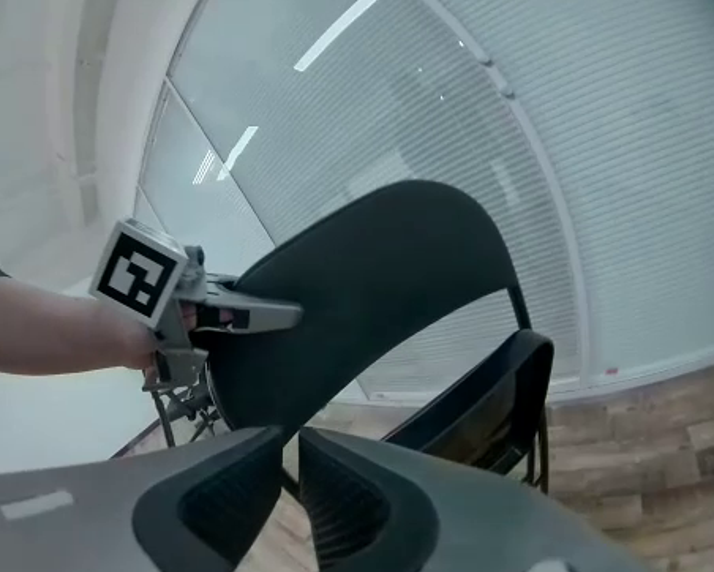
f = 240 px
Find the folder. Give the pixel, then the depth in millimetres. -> Not visible.
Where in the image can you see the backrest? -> (395,275)
